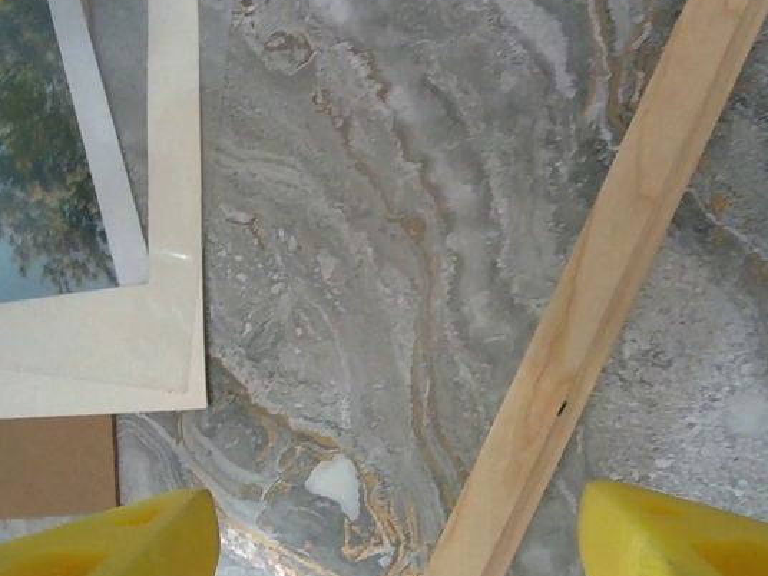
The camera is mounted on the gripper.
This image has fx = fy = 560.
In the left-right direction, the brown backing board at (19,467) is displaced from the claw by 0.158 metres to the left.
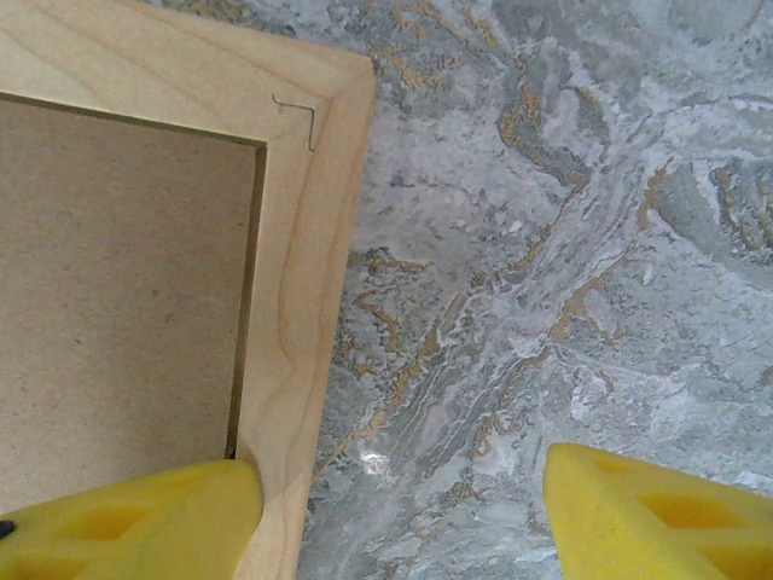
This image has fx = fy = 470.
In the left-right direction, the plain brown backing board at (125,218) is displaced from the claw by 0.043 metres to the left.
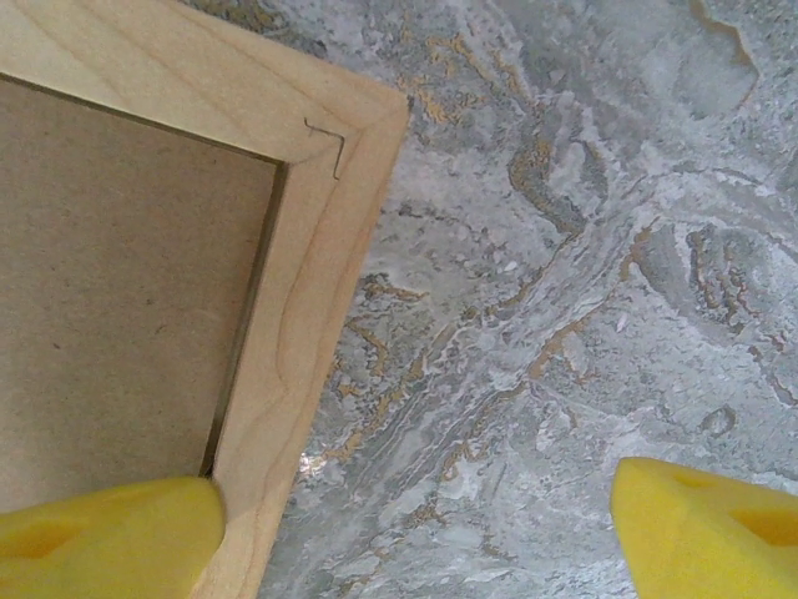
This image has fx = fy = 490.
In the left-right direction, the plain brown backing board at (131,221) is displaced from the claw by 0.041 metres to the left.
